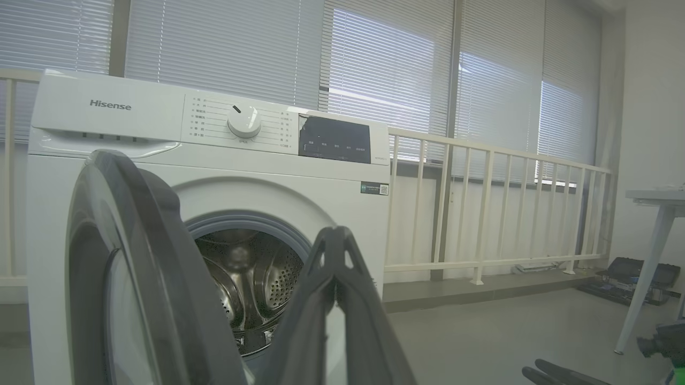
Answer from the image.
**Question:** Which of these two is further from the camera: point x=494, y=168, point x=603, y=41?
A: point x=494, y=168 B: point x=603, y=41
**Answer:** B: point x=603, y=41

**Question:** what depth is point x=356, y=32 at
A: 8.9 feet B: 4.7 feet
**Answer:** B: 4.7 feet

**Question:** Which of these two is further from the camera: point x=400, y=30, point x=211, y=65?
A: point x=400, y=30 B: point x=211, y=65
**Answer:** A: point x=400, y=30

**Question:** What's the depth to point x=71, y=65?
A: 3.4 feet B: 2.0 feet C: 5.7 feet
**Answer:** A: 3.4 feet

